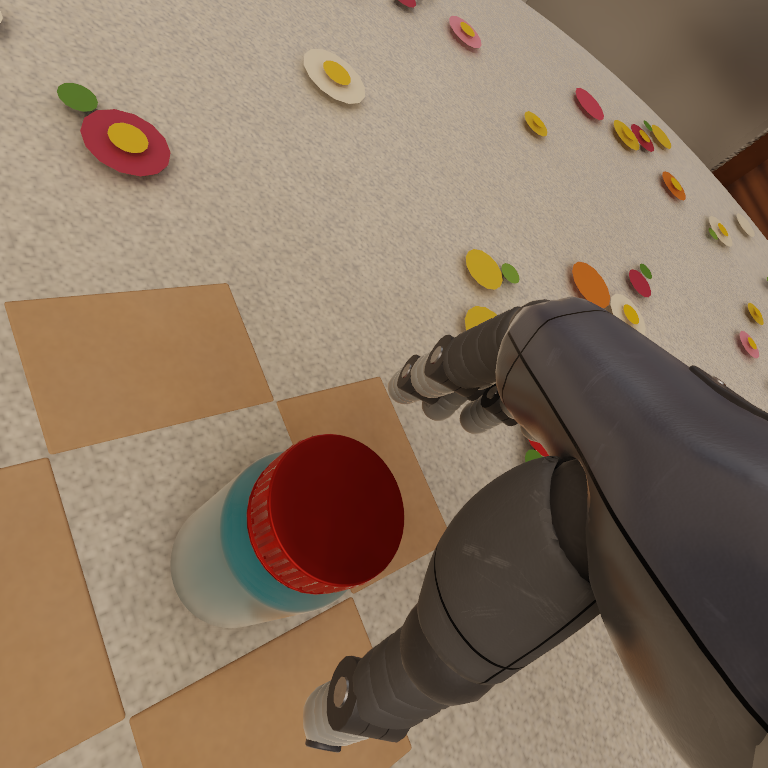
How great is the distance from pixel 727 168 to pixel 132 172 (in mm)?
1919

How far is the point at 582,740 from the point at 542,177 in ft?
1.944

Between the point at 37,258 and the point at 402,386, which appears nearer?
the point at 402,386

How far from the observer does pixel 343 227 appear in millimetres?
464

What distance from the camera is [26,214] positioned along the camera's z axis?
1.066ft

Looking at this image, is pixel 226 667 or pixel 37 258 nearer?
pixel 226 667

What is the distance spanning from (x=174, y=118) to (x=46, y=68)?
0.083 meters

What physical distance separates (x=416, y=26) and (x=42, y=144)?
0.504m

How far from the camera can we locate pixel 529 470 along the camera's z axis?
0.330 ft

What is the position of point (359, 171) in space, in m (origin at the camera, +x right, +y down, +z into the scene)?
(-0.022, -0.193, 0.505)

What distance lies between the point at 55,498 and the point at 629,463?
27.8cm

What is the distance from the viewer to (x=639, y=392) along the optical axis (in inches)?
3.72

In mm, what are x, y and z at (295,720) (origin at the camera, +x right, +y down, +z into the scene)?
(-46, 175, 290)

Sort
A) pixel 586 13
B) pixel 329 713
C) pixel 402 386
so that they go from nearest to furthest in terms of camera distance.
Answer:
pixel 329 713 → pixel 402 386 → pixel 586 13

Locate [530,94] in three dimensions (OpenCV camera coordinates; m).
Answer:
(0.204, -0.403, 0.775)

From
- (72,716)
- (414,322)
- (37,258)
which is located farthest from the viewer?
(414,322)

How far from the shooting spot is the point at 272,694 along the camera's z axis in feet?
0.949

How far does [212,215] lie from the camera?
1.301 feet

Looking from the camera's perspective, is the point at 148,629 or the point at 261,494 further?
the point at 148,629

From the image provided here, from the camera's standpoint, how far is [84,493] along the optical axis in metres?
0.282

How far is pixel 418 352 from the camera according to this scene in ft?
1.478

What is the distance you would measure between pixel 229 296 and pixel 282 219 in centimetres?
9.2

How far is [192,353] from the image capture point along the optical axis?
1.128 feet
